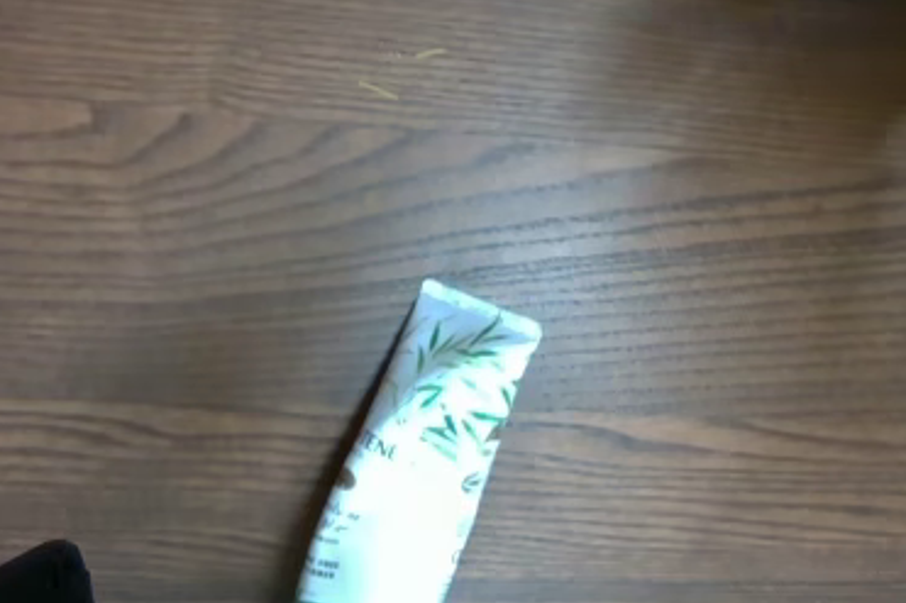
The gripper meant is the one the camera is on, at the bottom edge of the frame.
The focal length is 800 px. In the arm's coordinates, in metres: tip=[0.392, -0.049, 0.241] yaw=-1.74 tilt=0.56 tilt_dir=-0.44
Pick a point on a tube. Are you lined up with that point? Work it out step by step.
Tube: pixel (401, 511)
Spot straight below the gripper: (406, 441)
Error right in the image ≈ -0.002 m
Error up in the image ≈ -0.027 m
Image right, in the arm's axes = (cos(yaw), sin(yaw)) = (cos(-1.74), sin(-1.74)) = (-0.168, -0.986)
Image up, in the arm's axes = (-sin(yaw), cos(yaw)) = (0.986, -0.168)
Move = error right × image right + error up × image up = -0.002 × (-0.168, -0.986) + (-0.027) × (0.986, -0.168) = (-0.026, 0.007) m
Goal = tip + move = (0.392, -0.049) + (-0.026, 0.007) = (0.366, -0.042) m
Length of the move = √((-0.026)² + 0.007²) = 0.027 m
Lined up (within 0.02 m)? 0.027 ≥ 0.02, so no
